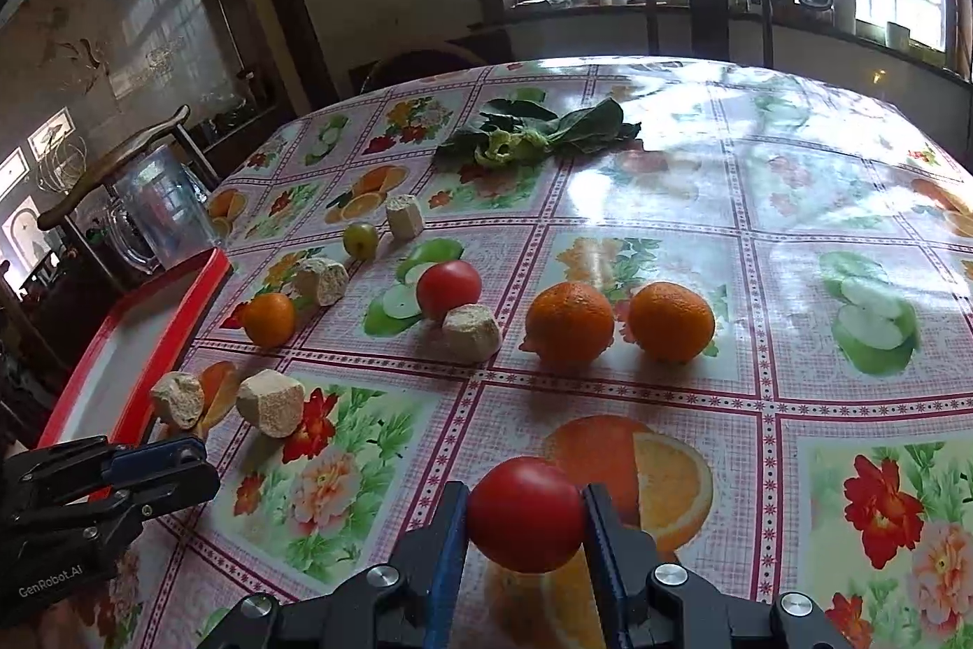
Operator: Scanning the image like a line of English text, which would you come to first, the red tomato seen at (524, 515) or the green fruit seen at (361, 237)?
a. the green fruit
b. the red tomato
Robot: a
Operator: If a robot asked for the leftmost of the red tomato seen at (524, 515) and the green fruit seen at (361, 237) picked the red tomato seen at (524, 515), did it make a mistake?
a. yes
b. no
Robot: a
